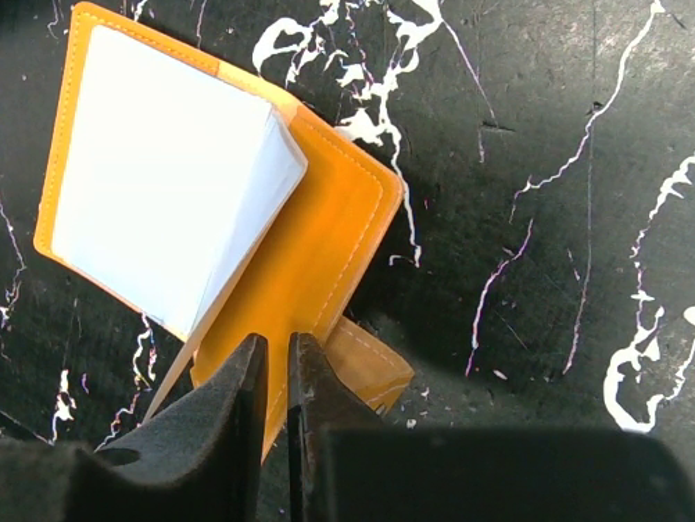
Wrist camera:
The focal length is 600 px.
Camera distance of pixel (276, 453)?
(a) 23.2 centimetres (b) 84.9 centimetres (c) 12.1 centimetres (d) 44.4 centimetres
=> (a)
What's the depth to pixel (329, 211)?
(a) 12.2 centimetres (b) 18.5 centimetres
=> (b)
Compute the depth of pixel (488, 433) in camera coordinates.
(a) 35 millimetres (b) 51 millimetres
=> (a)
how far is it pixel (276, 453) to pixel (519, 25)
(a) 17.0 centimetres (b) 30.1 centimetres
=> (a)
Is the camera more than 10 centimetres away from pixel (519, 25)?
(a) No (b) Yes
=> (b)
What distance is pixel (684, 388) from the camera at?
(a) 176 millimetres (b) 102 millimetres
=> (a)
